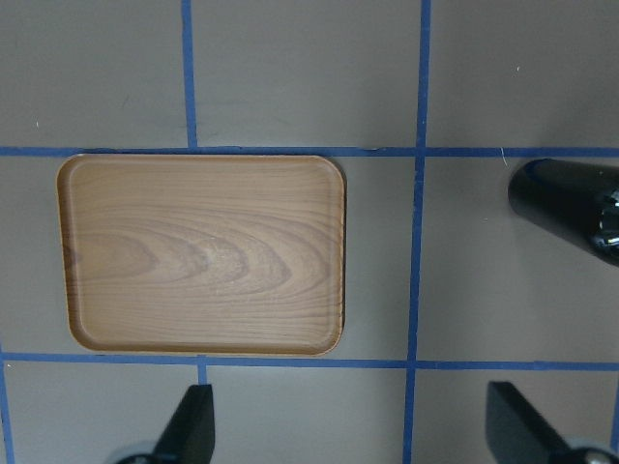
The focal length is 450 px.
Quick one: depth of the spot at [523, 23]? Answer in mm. 454
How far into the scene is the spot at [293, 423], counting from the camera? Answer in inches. 21.0
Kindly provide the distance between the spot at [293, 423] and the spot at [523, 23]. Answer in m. 0.506
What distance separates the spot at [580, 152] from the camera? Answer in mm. 474
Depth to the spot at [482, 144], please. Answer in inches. 18.7
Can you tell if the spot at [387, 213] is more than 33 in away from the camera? No.
